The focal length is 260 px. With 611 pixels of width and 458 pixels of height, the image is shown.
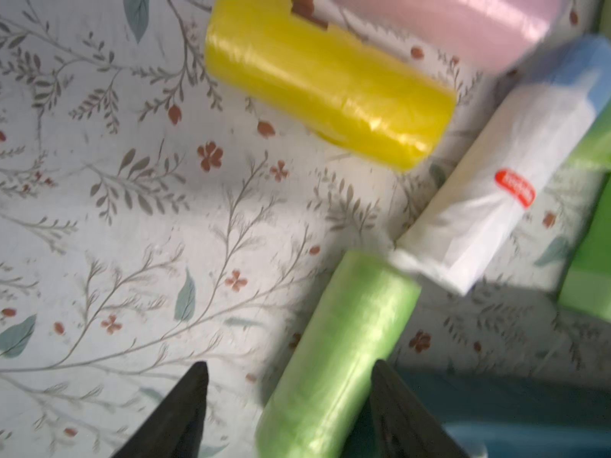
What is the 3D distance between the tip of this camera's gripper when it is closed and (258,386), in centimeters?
10.8

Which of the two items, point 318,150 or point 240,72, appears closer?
point 240,72

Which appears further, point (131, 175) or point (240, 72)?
point (131, 175)

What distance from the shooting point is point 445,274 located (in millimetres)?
149

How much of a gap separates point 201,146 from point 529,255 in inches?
9.68

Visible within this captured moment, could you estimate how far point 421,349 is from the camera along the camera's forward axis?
0.653 ft

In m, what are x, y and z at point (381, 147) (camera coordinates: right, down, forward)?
(0.040, -0.041, 0.139)

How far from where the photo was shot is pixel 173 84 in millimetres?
151

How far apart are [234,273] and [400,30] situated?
18.2cm

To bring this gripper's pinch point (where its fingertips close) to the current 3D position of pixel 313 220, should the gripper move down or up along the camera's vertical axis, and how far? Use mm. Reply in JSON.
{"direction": "up", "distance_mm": 56}

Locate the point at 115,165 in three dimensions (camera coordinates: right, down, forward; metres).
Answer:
(-0.118, -0.037, 0.151)

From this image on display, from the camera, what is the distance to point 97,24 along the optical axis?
0.141m

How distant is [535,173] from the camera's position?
0.149m

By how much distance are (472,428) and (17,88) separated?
294 mm

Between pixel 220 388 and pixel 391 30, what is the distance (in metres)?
0.253

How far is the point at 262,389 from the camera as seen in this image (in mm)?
184

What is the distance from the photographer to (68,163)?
147mm

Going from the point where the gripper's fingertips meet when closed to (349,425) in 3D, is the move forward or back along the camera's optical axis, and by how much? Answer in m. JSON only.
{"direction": "forward", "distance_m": 0.046}

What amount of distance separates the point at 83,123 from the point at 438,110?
0.200 meters

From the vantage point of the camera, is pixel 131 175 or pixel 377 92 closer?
pixel 377 92

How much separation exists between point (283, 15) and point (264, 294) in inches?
5.83

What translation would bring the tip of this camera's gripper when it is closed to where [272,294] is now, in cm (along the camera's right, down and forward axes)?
(-1.6, -0.8, 8.2)

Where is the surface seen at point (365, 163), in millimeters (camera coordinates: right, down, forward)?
(40, -41, 176)

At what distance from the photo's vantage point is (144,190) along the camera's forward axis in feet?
0.511

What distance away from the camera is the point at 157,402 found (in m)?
0.173
